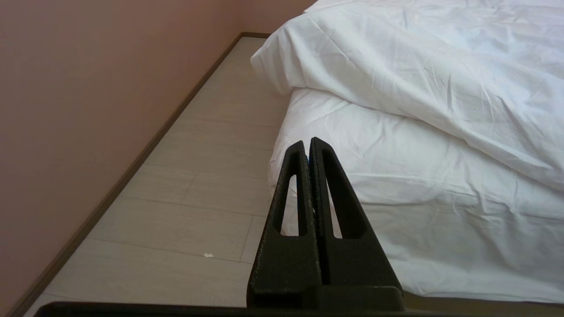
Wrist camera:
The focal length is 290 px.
Input: Give the 3D distance separating the bed at x=396, y=228 and pixel x=90, y=290. Report lengths in cm.
Output: about 88.8 cm
Input: Which is farther out, the bed at x=396, y=228 or pixel x=90, y=290?
Output: pixel x=90, y=290
Input: I want the depth gap: how far behind pixel x=32, y=169 is pixel x=139, y=20? Report lengths in cm.
Output: about 35.7 cm
Input: How far from the camera would you say pixel x=94, y=48 is? Report lengths in cm.
Output: about 92.6 cm
Input: For my depth test, please say which of pixel x=352, y=45 and pixel x=131, y=40 is the farther object.
Output: pixel x=131, y=40
Input: does the camera sit more than 62 cm from pixel x=87, y=262
Write 1 for yes and 0 for no.
Output: 1
Input: How far does pixel x=32, y=169 sit from pixel x=131, y=40? Report lengths in cm.
Output: about 59.7 cm
